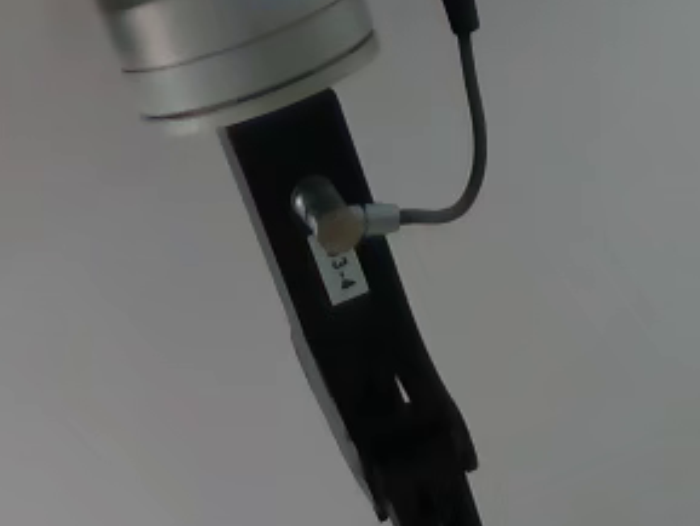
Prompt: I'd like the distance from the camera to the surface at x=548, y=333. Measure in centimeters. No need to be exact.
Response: 69

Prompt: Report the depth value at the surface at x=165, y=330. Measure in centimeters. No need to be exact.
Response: 71

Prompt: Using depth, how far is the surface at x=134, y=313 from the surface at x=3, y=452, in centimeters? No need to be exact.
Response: 9

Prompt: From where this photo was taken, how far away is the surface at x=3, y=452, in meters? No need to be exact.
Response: 0.69

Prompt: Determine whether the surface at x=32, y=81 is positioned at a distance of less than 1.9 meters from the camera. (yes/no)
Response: Yes.

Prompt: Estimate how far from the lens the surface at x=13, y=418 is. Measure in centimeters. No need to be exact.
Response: 70

